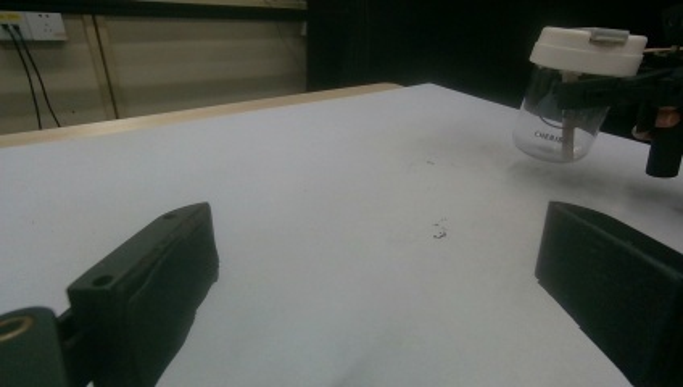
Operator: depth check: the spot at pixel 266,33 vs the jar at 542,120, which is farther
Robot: The spot at pixel 266,33
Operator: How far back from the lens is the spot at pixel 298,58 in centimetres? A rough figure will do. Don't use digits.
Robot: One hundred seventy-nine centimetres
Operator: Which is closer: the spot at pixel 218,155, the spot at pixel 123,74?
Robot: The spot at pixel 218,155
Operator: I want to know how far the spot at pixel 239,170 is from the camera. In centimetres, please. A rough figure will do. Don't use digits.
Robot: Thirty-two centimetres
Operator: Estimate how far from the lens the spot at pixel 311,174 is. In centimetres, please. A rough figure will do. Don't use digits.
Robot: Thirty-three centimetres
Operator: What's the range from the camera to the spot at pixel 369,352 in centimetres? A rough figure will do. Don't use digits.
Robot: Seventeen centimetres
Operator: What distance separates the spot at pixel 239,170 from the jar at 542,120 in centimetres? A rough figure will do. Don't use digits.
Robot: Twenty-eight centimetres
